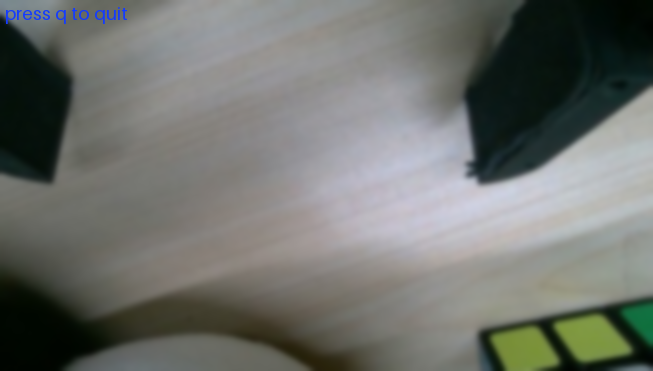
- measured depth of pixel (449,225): 12 centimetres
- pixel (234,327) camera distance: 13 centimetres
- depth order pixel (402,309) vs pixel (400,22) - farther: pixel (402,309)
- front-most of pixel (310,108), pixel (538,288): pixel (310,108)
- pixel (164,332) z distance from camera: 13 centimetres
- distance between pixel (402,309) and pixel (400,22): 8 centimetres
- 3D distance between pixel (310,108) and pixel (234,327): 7 centimetres
